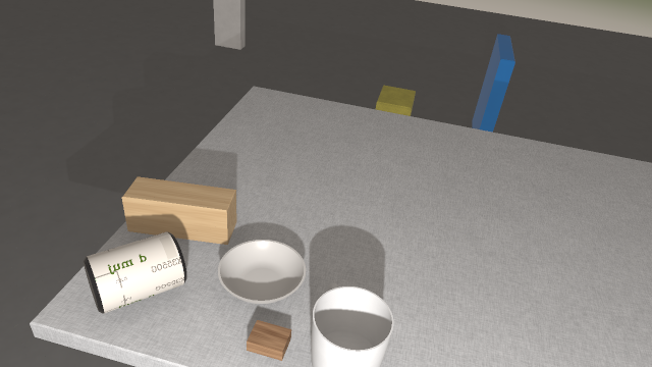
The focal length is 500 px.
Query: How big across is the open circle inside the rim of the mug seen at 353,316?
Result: 8.8 centimeters
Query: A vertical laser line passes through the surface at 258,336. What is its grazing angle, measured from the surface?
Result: 90°
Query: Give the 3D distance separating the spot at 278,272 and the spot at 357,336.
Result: 14.9 centimeters
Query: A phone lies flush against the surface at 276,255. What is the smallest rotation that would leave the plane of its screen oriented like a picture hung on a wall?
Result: 46°
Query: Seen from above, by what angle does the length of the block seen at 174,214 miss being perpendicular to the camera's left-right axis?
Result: 88°
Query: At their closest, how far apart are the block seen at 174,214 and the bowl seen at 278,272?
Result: 3.3 centimeters
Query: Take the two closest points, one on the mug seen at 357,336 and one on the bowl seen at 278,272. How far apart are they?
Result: 4.2 centimeters
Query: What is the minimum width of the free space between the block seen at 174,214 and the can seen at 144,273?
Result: 4.8 centimeters
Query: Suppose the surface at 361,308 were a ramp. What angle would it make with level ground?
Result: 87°
